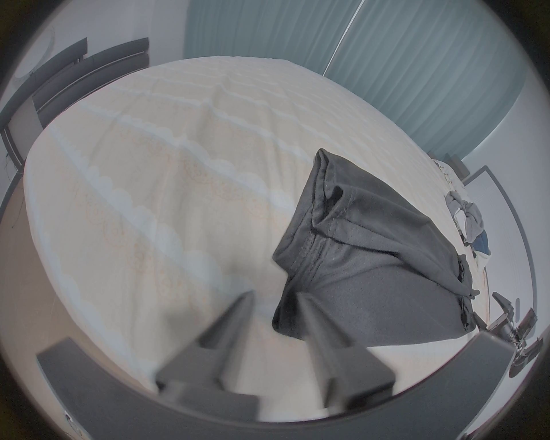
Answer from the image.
the spot at (371, 151) z distance from camera - 25 cm
larger camera distance the spot at (269, 96) or the spot at (309, 181) - The spot at (269, 96)
depth reading for the spot at (263, 109) - 19 cm
the spot at (282, 191) depth value - 13 cm
